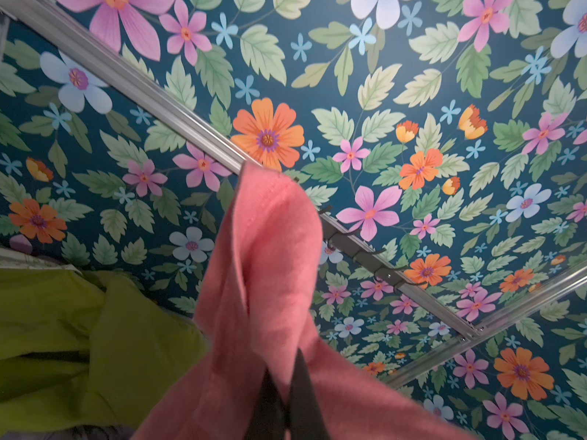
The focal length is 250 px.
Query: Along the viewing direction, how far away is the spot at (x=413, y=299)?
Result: 62.1 cm
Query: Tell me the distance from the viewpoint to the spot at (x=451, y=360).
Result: 80.2 cm
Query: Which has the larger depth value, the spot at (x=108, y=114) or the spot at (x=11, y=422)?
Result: The spot at (x=108, y=114)
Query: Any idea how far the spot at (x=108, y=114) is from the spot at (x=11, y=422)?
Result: 36.9 cm
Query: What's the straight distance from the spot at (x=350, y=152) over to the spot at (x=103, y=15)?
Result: 38.0 cm
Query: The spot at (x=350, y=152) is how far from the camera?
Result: 43.0 cm
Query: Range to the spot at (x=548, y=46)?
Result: 36.4 cm
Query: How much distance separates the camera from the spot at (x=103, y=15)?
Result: 30.3 cm
